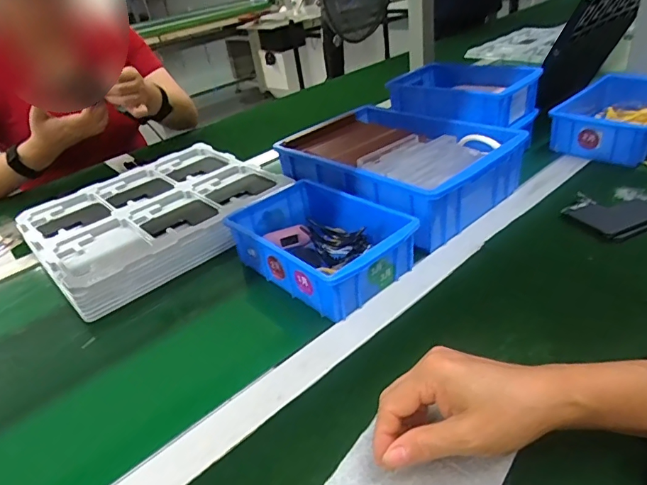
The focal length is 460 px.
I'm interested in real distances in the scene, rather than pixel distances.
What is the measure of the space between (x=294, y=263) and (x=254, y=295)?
12.8cm

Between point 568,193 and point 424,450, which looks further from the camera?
point 568,193

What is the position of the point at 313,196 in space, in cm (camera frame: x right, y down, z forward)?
(-1.3, -6.0, 60.6)

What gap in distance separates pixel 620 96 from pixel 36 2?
3.600 ft

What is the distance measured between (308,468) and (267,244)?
22.6 cm

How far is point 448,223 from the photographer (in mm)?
547

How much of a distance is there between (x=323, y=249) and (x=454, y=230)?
16.1cm

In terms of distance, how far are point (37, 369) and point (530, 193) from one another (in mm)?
639

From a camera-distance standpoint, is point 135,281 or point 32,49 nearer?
point 135,281

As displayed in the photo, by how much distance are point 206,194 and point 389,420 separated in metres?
0.461

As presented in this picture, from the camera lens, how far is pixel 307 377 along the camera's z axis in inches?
15.92

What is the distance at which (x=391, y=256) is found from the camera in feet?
1.586

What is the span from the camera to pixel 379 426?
307mm

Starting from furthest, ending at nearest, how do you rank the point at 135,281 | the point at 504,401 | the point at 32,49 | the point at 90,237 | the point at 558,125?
the point at 32,49 > the point at 558,125 > the point at 90,237 > the point at 135,281 > the point at 504,401

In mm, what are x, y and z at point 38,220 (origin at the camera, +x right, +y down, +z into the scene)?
(-404, -31, 657)

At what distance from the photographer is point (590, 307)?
1.451 feet

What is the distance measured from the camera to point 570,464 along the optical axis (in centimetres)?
32.1

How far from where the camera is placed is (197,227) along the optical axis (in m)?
0.581

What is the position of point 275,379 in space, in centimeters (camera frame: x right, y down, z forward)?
(-4.2, 12.1, 40.9)

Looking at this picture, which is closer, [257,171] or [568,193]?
[568,193]

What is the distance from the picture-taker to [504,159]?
23.22 inches

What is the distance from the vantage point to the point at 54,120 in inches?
29.58

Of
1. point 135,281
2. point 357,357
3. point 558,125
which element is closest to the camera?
point 357,357
